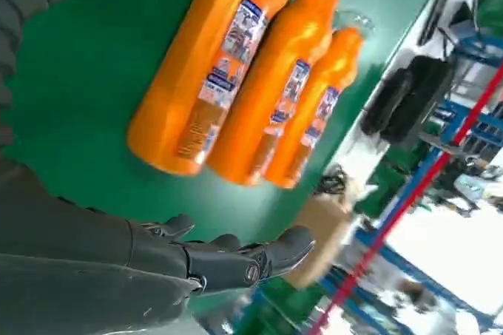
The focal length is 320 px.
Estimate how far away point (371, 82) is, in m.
0.771
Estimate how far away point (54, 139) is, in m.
0.283
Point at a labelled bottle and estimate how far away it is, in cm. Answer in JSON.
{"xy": [334, 72], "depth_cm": 47.2}
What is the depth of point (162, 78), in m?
0.295
